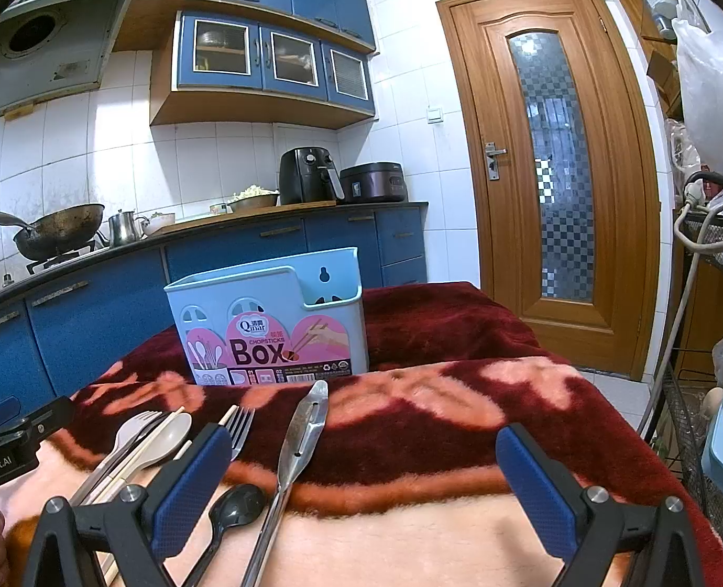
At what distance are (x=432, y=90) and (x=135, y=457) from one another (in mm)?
1744

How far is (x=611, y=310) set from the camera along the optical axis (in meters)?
1.100

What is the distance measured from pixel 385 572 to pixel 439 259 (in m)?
1.600

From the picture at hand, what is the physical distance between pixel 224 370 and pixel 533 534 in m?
0.287

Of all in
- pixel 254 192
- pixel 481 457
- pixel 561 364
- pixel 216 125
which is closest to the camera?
pixel 481 457

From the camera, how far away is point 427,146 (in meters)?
1.489

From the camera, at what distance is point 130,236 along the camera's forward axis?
0.914m

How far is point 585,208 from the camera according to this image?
1096 millimetres

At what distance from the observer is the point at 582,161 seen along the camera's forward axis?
104.7cm

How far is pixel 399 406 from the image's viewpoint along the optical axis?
0.718ft

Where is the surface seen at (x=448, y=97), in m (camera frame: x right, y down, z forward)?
(0.417, -0.981, 1.336)

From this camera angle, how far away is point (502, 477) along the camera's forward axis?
13.6cm

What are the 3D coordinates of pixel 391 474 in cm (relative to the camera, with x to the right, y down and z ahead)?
(1.6, 9.7, 15.3)

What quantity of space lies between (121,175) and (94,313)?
2.356ft

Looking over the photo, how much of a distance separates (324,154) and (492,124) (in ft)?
2.546

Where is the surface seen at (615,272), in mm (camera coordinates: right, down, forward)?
(1081, -130, 1059)

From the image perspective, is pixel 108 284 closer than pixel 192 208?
Yes

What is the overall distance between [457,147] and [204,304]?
57.62 inches

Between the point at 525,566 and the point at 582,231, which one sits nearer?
the point at 525,566

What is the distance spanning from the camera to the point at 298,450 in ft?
0.572

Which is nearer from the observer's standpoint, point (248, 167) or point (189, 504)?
point (189, 504)

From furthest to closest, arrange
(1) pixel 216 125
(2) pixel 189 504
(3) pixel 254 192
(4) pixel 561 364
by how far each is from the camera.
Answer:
(1) pixel 216 125
(3) pixel 254 192
(4) pixel 561 364
(2) pixel 189 504

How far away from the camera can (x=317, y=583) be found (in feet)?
0.296
